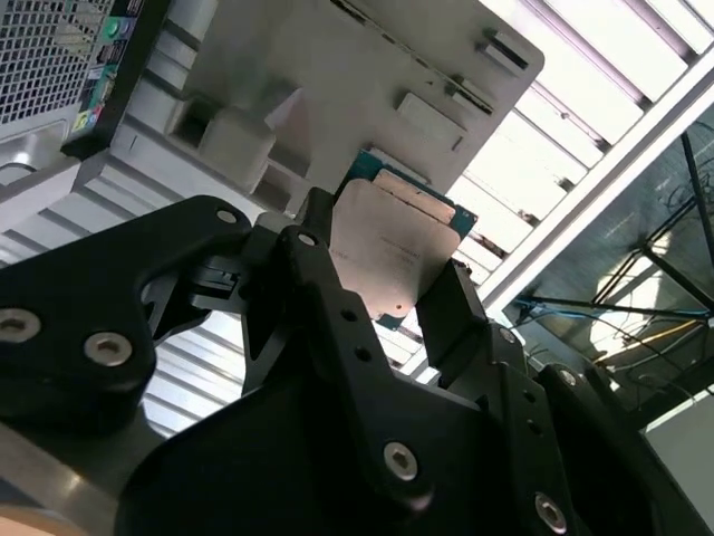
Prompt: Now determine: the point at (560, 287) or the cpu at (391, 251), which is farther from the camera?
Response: The point at (560, 287).

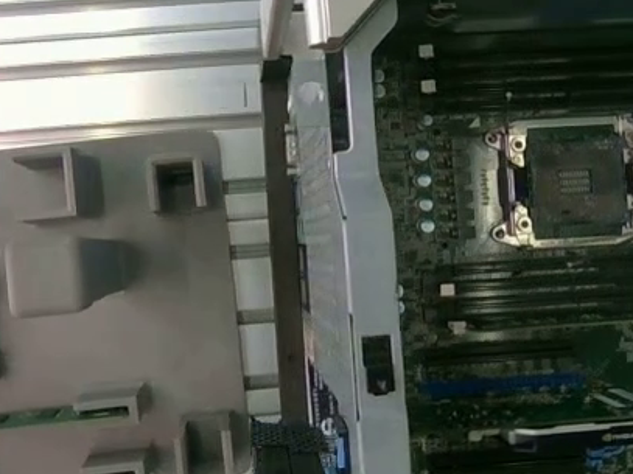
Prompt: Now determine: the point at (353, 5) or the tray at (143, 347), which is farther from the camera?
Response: The tray at (143, 347).

